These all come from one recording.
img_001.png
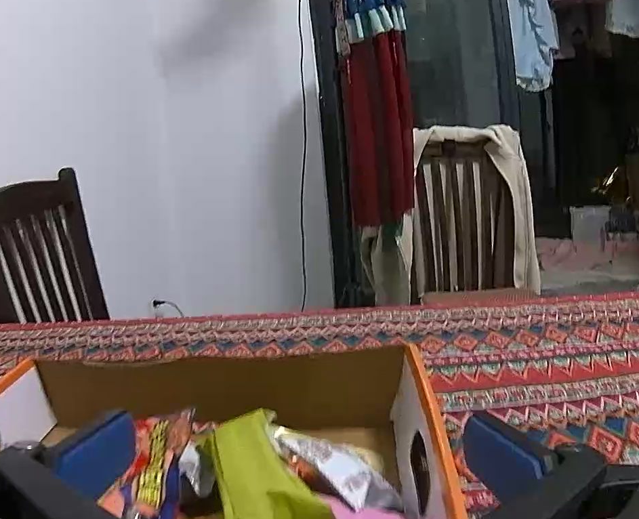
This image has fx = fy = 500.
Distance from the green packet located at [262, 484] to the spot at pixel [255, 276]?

1.81 m

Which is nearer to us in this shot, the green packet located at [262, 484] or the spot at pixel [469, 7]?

The green packet located at [262, 484]

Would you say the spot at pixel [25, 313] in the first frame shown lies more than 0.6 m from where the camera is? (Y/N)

Y

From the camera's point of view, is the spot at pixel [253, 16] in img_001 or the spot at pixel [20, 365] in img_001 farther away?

The spot at pixel [253, 16] in img_001

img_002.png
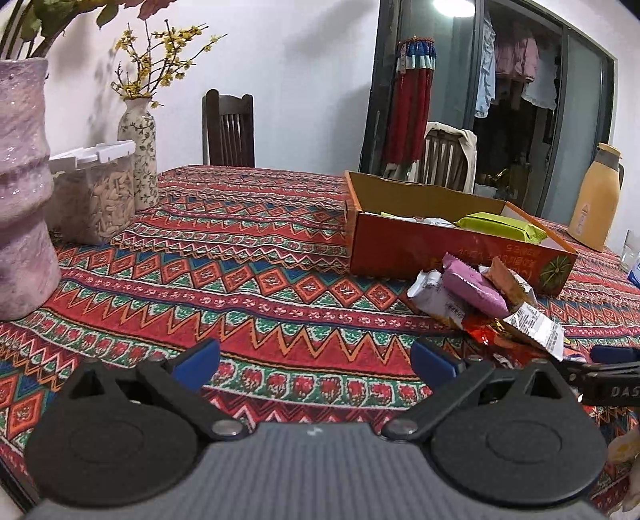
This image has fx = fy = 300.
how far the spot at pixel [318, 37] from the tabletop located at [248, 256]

1.95 m

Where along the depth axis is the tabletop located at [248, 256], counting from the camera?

0.34 m

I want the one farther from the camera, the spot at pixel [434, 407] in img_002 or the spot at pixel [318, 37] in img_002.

The spot at pixel [318, 37] in img_002

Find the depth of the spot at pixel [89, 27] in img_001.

1.27 m

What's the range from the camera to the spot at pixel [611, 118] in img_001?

3.27 m

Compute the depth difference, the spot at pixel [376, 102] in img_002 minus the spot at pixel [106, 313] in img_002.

1.44 m

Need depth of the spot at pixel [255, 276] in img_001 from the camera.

2.01 m

